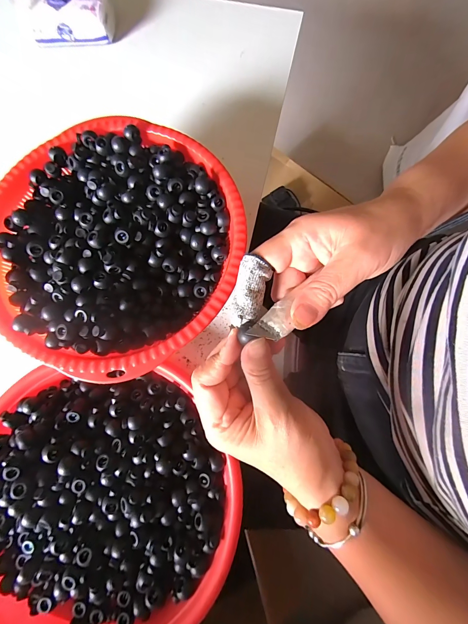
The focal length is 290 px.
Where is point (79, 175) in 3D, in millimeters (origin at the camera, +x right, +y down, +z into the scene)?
(-148, -132, 262)

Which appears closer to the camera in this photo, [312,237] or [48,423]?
[312,237]

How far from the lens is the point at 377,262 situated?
16.9 centimetres

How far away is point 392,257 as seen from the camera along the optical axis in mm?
173

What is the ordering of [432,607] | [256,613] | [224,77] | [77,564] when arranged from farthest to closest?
1. [256,613]
2. [224,77]
3. [77,564]
4. [432,607]

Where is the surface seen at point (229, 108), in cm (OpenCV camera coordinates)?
(-0.7, -28.3, 38.0)

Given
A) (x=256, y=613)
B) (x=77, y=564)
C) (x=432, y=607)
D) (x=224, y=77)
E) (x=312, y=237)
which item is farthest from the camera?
(x=256, y=613)

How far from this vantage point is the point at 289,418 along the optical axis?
18.0 cm

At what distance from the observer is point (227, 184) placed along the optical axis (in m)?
0.257

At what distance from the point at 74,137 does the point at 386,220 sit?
29.0 centimetres

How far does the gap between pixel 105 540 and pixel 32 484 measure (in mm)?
78

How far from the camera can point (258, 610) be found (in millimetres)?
545

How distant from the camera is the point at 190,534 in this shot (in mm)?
261

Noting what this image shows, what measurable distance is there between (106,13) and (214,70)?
16.1 centimetres

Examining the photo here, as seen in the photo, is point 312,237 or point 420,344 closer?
point 312,237

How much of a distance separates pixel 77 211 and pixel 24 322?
11.3cm

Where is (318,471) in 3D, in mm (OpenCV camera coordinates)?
(52, 98, 185)

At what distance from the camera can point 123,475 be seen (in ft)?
0.849

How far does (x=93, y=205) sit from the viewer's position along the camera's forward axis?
0.267 m

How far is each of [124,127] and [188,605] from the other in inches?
16.92

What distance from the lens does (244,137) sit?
0.402 metres

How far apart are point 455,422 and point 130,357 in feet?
0.716

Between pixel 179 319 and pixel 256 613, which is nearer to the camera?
pixel 179 319
